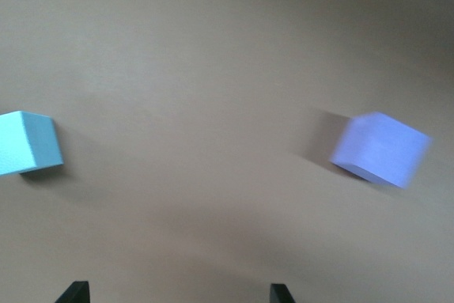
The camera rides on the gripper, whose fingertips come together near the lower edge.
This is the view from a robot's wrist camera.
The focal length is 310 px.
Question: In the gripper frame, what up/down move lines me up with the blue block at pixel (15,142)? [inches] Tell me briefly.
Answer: Move the gripper 3.1 inches up.

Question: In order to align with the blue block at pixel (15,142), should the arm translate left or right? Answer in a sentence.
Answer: Relative to my fingers, the blue block at pixel (15,142) is on my left.

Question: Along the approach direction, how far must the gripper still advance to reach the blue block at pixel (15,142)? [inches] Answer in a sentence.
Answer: Ignoring sideways offset, the blue block at pixel (15,142) is ahead of the fingertips along the tool axis by 6.5 inches.

